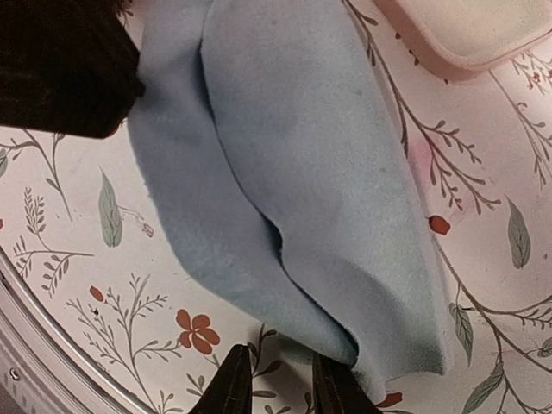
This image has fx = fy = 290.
Q: Determine whether the spot at pixel <110, 340> or the spot at pixel <511, 353> is closer to the camera.
A: the spot at pixel <511, 353>
Q: Determine whether the spot at pixel <441, 201> or the spot at pixel <102, 321> is closer to the camera.
A: the spot at pixel <441, 201>
Q: Determine whether the spot at pixel <512, 216> or the spot at pixel <65, 246> is closer to the camera.
A: the spot at pixel <512, 216>
Q: How much distance separates the camera from the spot at pixel <280, 404>?
A: 98 mm
Q: How much distance lies between the spot at pixel <511, 353> and the spot at pixel <65, 246>, point to point?
A: 197 mm
